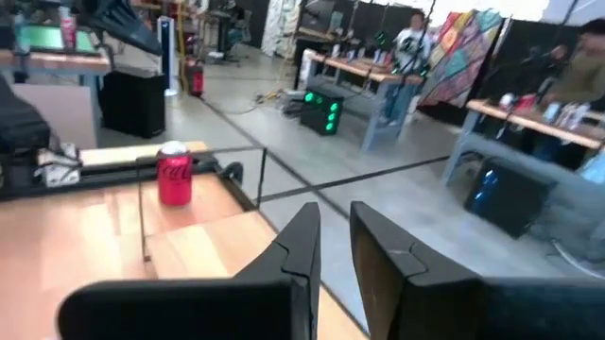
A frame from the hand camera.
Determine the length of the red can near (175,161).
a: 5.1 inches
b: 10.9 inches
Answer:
a
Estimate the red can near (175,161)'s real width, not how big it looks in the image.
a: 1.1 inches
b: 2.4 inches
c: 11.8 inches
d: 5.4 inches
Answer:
b
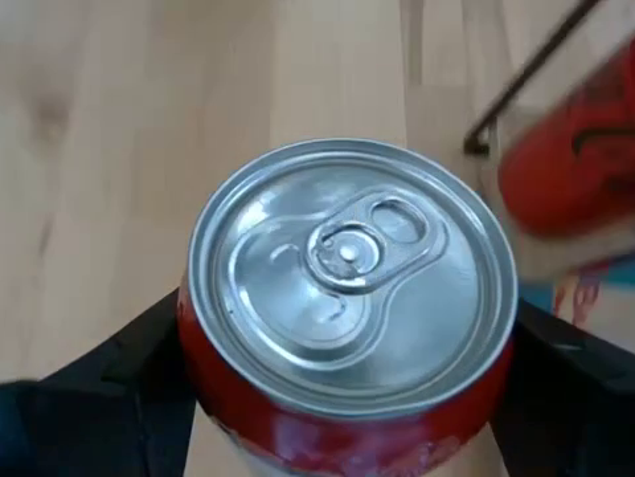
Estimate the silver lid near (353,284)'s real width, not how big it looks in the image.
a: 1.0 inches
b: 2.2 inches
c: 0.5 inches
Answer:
b
